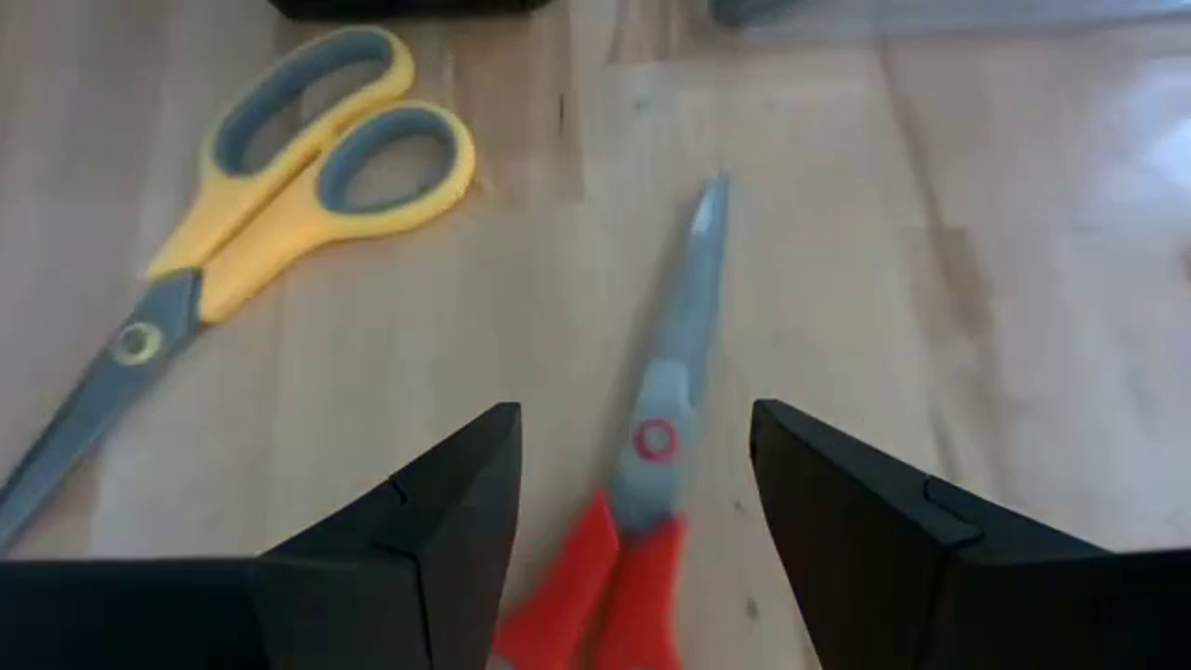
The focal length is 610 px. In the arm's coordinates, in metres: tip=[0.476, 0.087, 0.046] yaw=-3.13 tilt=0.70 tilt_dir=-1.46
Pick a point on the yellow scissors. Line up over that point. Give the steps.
Yellow scissors: pixel (274, 211)
Where the gripper would land: (648, 462)
Offset right in the picture ≈ -0.103 m
Offset up in the picture ≈ 0.068 m
Picture right, in the arm's axes = (cos(yaw), sin(yaw)) = (cos(-3.13), sin(-3.13)) = (-1.000, -0.012)
Picture up, in the arm's axes = (-sin(yaw), cos(yaw)) = (0.012, -1.000)
Move = offset right * picture right + offset up * picture up = -0.103 * (-1.000, -0.012) + 0.068 * (0.012, -1.000) = (0.104, -0.067) m
New position = tip + move = (0.476, 0.087) + (0.104, -0.067) = (0.580, 0.020) m
Length of the move = sqrt(0.104^2 + (-0.067)^2) = 0.124 m
Lined up before the move (within 0.02 m)? 0.124 >= 0.02, so no
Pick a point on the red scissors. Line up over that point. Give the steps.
Red scissors: pixel (622, 549)
Where the gripper would land: (648, 462)
Offset right in the picture ≈ -0.006 m
Offset up in the picture ≈ -0.020 m
Picture right, in the arm's axes = (cos(yaw), sin(yaw)) = (cos(-3.13), sin(-3.13)) = (-1.000, -0.012)
Picture up, in the arm's axes = (-sin(yaw), cos(yaw)) = (0.012, -1.000)
Move = offset right * picture right + offset up * picture up = -0.006 * (-1.000, -0.012) + (-0.020) * (0.012, -1.000) = (0.006, 0.020) m
New position = tip + move = (0.476, 0.087) + (0.006, 0.020) = (0.482, 0.107) m
Length of the move = sqrt(0.006^2 + 0.020^2) = 0.021 m
Lined up before the move (within 0.02 m)? 0.021 >= 0.02, so no
